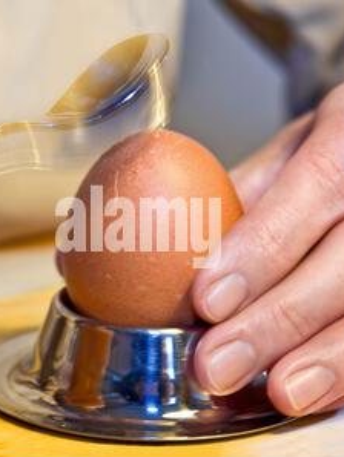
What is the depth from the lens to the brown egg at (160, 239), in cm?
39.5
